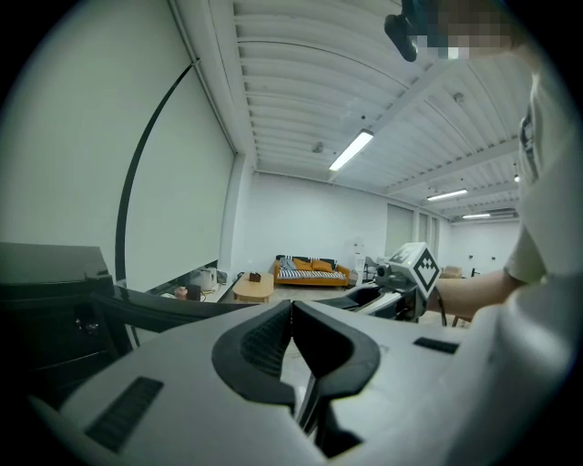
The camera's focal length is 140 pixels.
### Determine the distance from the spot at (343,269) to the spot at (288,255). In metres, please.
About 1.49 meters.

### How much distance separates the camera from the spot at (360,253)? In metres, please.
Close to 3.69 meters.

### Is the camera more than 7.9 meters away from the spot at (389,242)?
no

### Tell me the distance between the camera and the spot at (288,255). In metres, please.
I'd estimate 3.62 meters.

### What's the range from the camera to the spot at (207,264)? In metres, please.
Close to 2.05 meters.

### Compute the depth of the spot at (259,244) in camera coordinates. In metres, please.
Around 3.52 meters.

